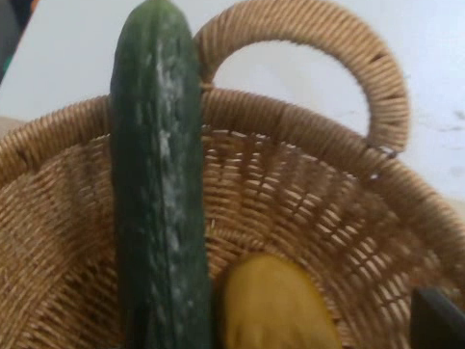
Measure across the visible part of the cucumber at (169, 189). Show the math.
True size ~ 3.8 cm
Edges: (113, 193), (202, 188)
Size in the image = sqrt((202 - 113)**2 + (193 - 188)**2) = 89 px
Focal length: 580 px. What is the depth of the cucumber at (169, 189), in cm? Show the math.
Distance from the camera = focal length * true size / size in the image = 580 * 3.8 / 89 = 24.8 cm
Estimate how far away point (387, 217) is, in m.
0.274
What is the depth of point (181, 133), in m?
0.239
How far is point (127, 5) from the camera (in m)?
0.400
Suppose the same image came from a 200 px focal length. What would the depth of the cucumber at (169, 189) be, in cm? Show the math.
Distance from the camera = focal length * true size / size in the image = 200 * 3.8 / 89 = 8.5 cm
